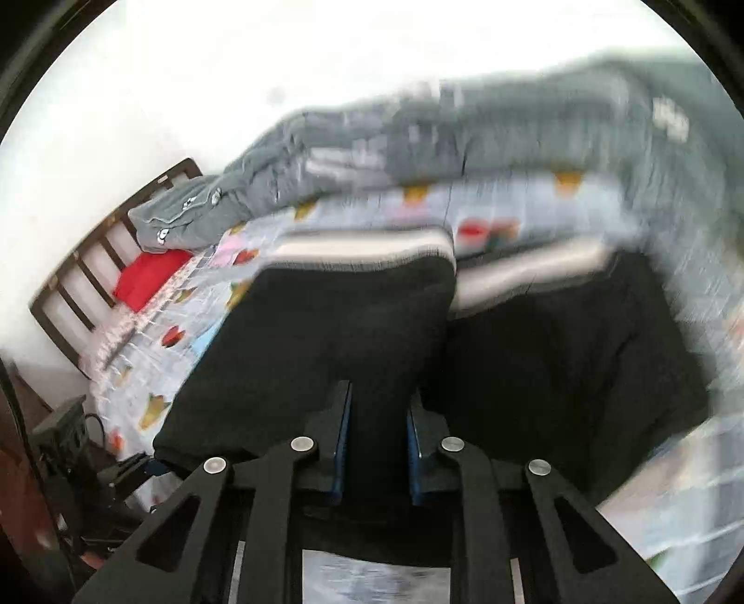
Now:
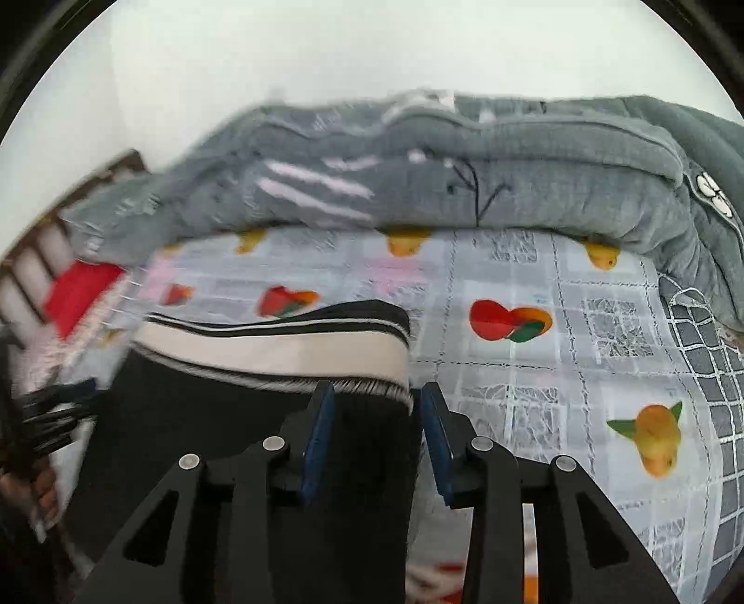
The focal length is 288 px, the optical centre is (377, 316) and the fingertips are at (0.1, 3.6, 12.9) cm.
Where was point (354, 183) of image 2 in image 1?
[374, 155]
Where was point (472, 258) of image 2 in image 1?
[464, 195]
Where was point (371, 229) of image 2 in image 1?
[391, 186]
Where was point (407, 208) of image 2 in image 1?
[411, 166]
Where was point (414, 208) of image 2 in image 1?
[416, 165]
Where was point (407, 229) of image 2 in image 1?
[416, 182]
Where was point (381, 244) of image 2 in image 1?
[399, 195]
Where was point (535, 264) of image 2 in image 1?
[512, 192]
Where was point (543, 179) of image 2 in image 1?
[503, 131]
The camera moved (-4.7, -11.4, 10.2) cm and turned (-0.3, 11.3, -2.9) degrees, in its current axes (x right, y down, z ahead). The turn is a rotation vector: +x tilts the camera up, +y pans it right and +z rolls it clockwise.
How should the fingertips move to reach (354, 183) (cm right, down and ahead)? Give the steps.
In image 1: (374, 155)
Lens distortion: too large to triangulate
Depth by eye ≈ 30.2 cm
Right of the camera ≈ -2.6 cm
Down from the camera ≈ -15.2 cm
From the fingertips = (right, down, depth) - fingertips = (-2.6, -15.2, 30.2) - (0.1, 3.6, 12.9) = (-2.7, -18.8, 17.3) cm
Is that point where the fingertips would close? no
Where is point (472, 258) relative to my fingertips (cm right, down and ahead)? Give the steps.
In image 1: (464, 195)
Lens distortion: too large to triangulate
Depth by eye ≈ 30.6 cm
Right of the camera ≈ 10.7 cm
Down from the camera ≈ -6.5 cm
From the fingertips = (right, down, depth) - fingertips = (10.7, -6.5, 30.6) - (0.1, 3.6, 12.9) = (10.6, -10.1, 17.7) cm
Is that point where the fingertips would close? no
